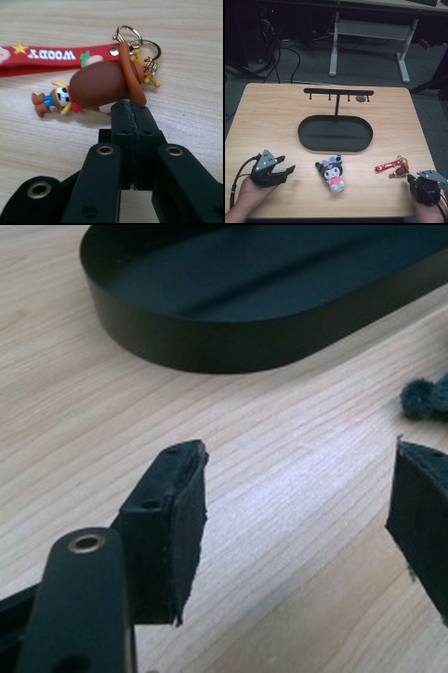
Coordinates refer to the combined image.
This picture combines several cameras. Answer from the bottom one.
the spot at (344, 617) or the spot at (116, 319) in front = The spot at (344, 617).
dist the spot at (404, 636) to the spot at (286, 366) = 13 cm.
the spot at (404, 636) distance to camera = 12 cm.
depth order the spot at (428, 295) vs the spot at (210, 341) - farther = The spot at (428, 295).
